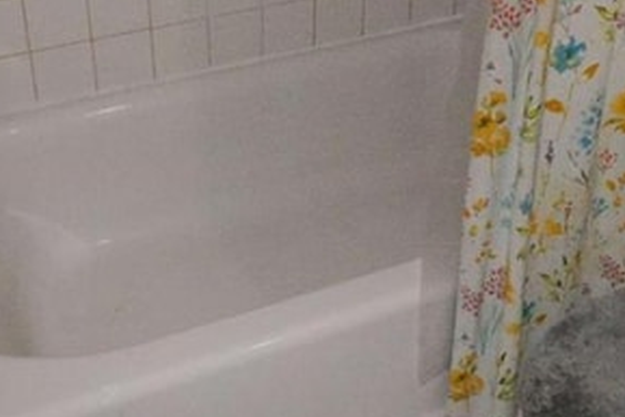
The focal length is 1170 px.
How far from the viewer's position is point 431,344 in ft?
6.02

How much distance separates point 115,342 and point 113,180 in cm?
29

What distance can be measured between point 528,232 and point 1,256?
0.94 m

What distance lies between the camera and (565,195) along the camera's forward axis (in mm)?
1656

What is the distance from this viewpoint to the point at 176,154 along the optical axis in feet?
7.12

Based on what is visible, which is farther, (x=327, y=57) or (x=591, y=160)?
(x=327, y=57)

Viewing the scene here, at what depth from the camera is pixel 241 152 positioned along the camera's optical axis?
2.23 metres

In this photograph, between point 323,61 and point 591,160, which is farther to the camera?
point 323,61

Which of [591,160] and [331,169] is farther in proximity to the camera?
[331,169]

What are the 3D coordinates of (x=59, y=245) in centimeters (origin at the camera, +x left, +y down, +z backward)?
(45, 6, -214)

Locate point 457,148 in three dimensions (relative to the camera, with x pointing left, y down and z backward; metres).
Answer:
(-0.21, -0.09, -1.70)

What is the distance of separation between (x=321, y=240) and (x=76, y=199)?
0.47m

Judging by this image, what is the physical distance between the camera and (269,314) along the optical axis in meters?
1.71

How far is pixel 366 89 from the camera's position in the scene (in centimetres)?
228

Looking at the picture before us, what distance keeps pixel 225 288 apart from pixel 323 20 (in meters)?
0.54

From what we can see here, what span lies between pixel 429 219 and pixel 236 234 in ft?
1.84

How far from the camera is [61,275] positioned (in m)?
2.13

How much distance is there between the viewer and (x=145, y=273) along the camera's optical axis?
218 cm

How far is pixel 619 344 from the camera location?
1.53 meters

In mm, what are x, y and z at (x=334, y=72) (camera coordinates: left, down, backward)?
(-42, -263, -2236)

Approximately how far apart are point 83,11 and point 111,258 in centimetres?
47
